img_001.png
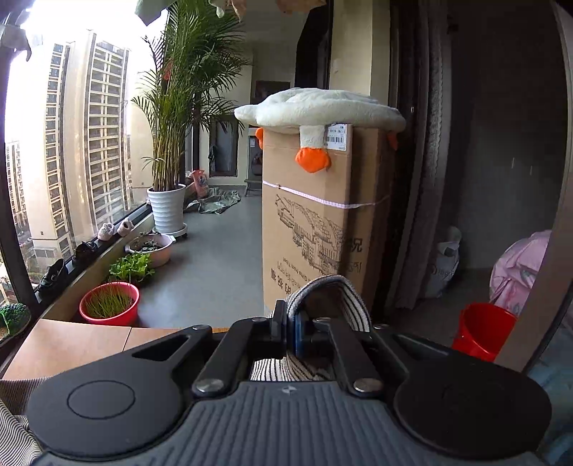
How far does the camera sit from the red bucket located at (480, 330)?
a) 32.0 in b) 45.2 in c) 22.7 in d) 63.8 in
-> a) 32.0 in
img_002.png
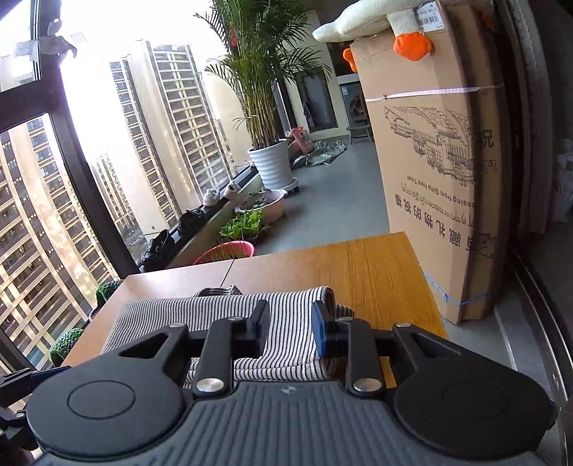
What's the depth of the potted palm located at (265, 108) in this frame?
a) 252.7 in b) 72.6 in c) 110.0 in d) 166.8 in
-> b) 72.6 in
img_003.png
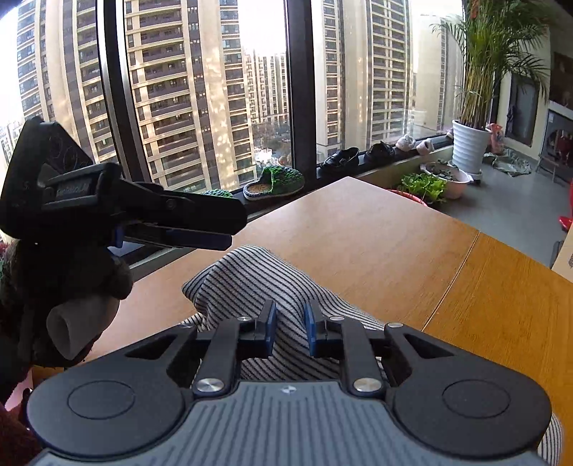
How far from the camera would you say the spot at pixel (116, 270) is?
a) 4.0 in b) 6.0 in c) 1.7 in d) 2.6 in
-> b) 6.0 in
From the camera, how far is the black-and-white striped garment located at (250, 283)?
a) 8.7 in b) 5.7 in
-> b) 5.7 in
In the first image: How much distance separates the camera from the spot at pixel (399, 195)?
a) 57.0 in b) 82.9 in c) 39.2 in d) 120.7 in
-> c) 39.2 in
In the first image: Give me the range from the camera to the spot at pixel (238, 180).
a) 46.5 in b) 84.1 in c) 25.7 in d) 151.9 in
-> d) 151.9 in
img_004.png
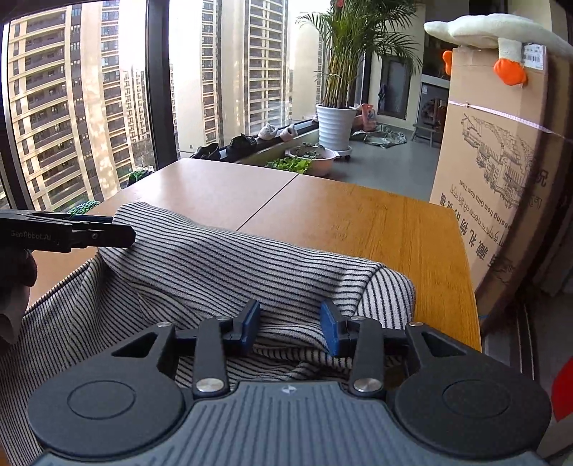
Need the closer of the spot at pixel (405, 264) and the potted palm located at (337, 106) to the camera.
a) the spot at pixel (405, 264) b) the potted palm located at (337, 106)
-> a) the spot at pixel (405, 264)
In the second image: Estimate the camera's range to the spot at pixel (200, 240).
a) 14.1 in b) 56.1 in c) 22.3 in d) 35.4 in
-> b) 56.1 in
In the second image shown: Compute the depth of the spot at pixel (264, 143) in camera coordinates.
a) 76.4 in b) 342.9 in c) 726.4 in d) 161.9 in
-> a) 76.4 in
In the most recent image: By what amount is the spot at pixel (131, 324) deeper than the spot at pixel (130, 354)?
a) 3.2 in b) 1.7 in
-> a) 3.2 in
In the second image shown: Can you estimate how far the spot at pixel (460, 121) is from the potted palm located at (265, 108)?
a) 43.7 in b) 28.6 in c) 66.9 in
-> c) 66.9 in
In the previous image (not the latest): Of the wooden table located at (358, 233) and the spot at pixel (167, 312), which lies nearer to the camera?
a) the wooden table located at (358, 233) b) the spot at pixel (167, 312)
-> b) the spot at pixel (167, 312)
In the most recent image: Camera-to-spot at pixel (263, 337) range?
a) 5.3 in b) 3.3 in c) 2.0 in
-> a) 5.3 in
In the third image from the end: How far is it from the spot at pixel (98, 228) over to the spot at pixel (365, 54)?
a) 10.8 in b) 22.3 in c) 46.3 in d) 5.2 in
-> c) 46.3 in
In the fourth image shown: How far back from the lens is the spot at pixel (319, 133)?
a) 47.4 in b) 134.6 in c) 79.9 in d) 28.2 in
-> c) 79.9 in
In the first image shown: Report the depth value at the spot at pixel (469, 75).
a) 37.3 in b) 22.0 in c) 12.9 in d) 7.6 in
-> a) 37.3 in
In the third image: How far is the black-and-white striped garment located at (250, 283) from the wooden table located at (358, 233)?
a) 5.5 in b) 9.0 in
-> b) 9.0 in
